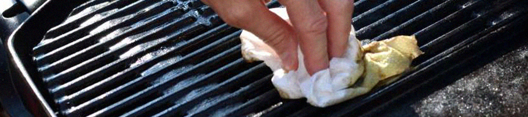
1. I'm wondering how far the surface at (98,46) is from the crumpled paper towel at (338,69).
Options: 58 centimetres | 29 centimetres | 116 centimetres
29 centimetres
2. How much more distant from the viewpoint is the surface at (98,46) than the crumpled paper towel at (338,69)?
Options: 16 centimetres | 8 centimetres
16 centimetres
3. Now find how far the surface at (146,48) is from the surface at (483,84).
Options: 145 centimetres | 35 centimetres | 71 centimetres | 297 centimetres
35 centimetres
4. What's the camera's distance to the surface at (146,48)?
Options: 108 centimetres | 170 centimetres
108 centimetres
